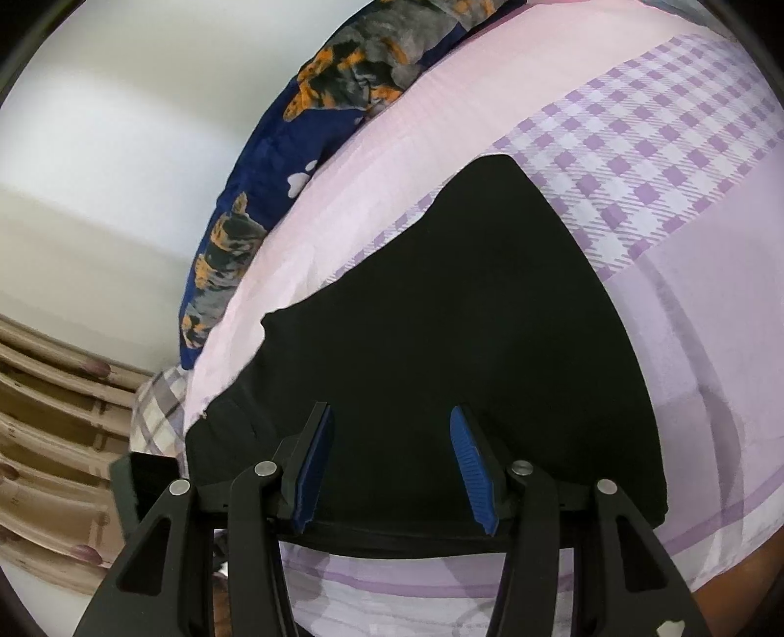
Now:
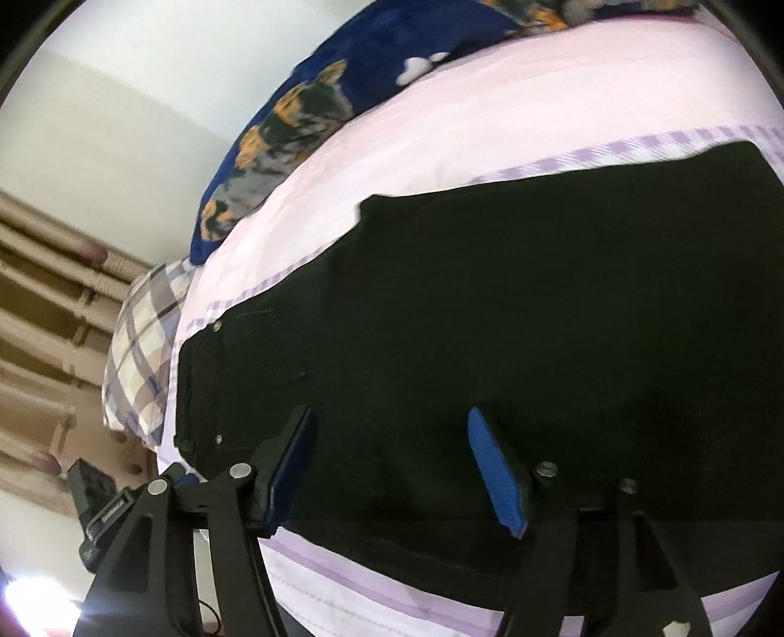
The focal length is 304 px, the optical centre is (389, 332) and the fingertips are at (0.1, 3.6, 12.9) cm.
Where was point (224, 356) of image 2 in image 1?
[217, 440]
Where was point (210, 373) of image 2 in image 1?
[210, 454]
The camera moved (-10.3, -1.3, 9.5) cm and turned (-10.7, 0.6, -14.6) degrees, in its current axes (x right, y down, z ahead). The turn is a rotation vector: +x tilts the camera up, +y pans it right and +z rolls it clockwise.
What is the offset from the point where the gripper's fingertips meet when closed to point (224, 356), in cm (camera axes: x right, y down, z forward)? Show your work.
Match in image 1: (217, 440)
Lens distortion: too large to triangulate
Depth ≈ 25.9 cm
Right of the camera ≈ -15.8 cm
Down from the camera ≈ 2.3 cm
Offset = (right, down, depth) - fingertips = (-15.8, 2.3, 25.9) - (0.1, 3.6, 12.9) = (-15.9, -1.3, 13.0) cm
Between the fingers? no
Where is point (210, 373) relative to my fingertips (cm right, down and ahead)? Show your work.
Match in image 1: (210, 454)
Lens distortion: too large to triangulate
Depth ≈ 26.7 cm
Right of the camera ≈ -18.2 cm
Down from the camera ≈ 4.1 cm
Offset = (right, down, depth) - fingertips = (-18.2, 4.1, 26.7) - (0.1, 3.6, 12.9) = (-18.3, 0.5, 13.8) cm
Between the fingers? no
